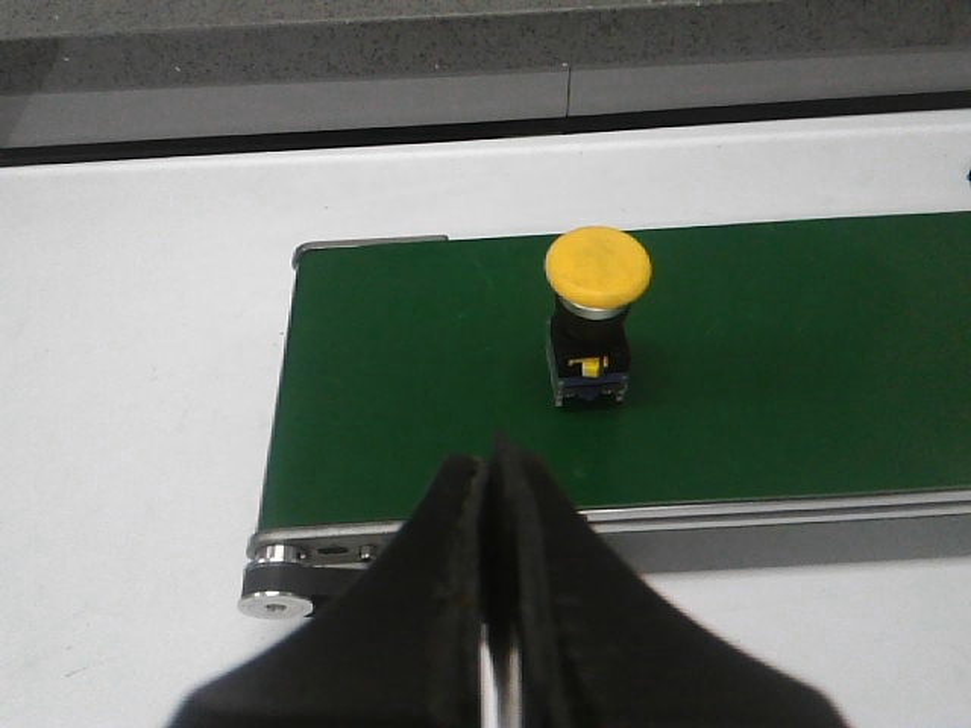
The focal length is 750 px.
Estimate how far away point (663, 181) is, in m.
0.502
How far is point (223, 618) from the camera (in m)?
0.335
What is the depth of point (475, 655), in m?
0.064
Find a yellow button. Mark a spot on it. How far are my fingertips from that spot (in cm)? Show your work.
Where the fingertips would meet: pixel (484, 545), depth ~ 11.6 cm
Yellow button: pixel (598, 266), depth ~ 26.1 cm
Ahead = object depth - fingertip depth = 26.1 - 11.6 = 14.5 cm
Right of the fingertips ~ 4.0 cm
Down from the fingertips ~ -5.7 cm
Total distance = sqrt(ahead**2 + right**2 + down**2) = sqrt(14.5**2 + 4.0**2 + (-5.7)**2) = 16.1 cm
